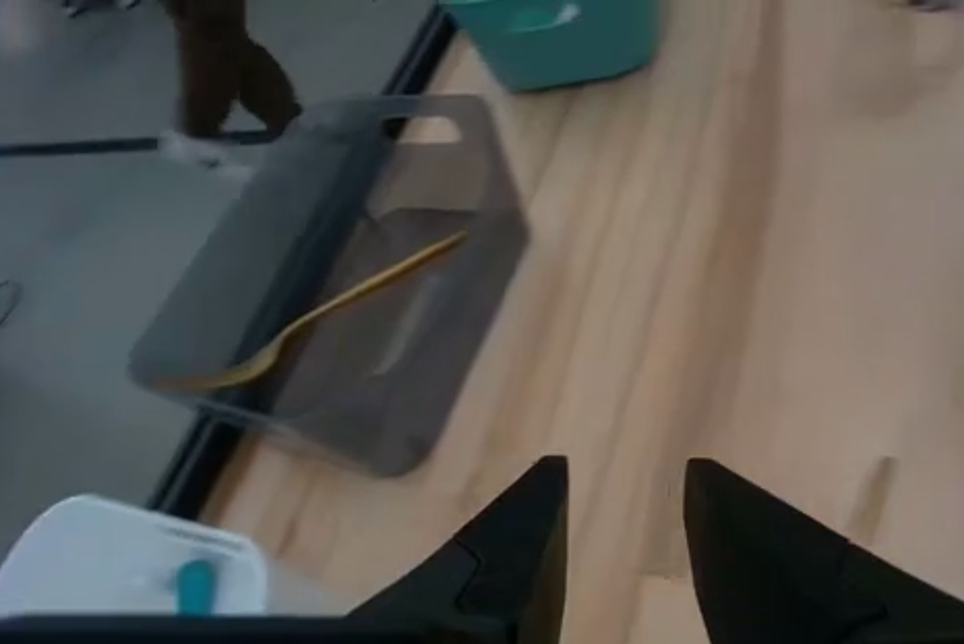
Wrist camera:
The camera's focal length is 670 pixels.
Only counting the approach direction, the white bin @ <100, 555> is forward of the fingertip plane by 16 cm.
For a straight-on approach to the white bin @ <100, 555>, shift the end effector 22 cm to the left and 12 cm down.
